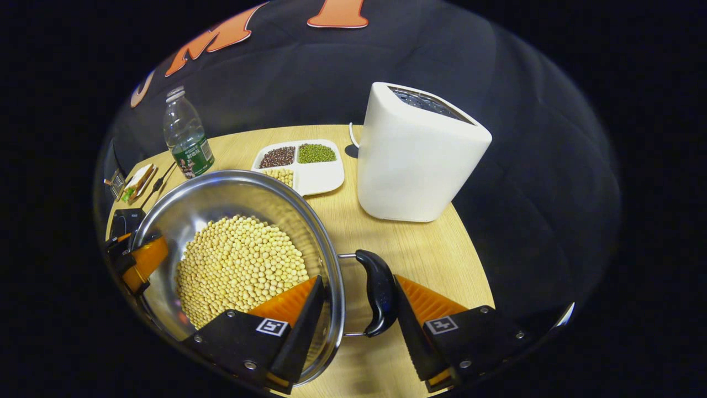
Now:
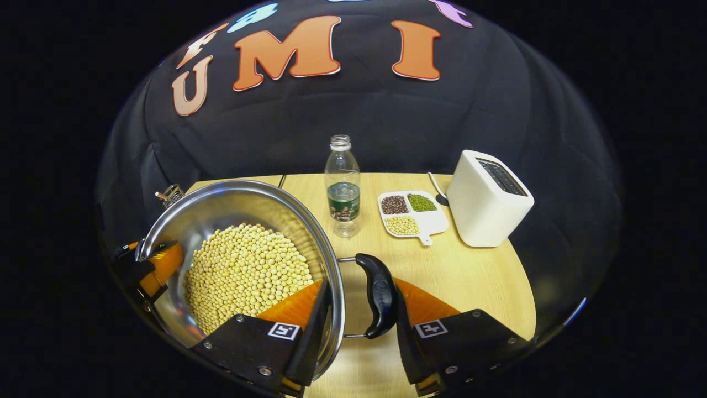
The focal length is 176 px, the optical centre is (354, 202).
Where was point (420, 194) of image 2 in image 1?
[320, 144]
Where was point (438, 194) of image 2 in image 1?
[351, 145]
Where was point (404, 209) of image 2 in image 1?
[288, 161]
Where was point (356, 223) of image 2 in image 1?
hidden
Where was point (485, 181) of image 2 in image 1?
[381, 99]
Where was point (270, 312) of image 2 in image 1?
on the gripper
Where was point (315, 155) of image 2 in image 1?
[226, 118]
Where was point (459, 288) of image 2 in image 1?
hidden
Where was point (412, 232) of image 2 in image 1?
hidden
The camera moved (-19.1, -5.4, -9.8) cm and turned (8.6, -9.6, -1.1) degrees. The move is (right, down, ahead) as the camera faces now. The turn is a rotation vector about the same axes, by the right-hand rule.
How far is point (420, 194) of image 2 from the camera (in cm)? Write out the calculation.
In image 1: (320, 144)
Lens distortion: too large to triangulate
Depth by eye ≈ 46.8 cm
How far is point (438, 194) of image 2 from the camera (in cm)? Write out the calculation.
In image 1: (351, 145)
Lens distortion: too large to triangulate
Depth by eye ≈ 48.8 cm
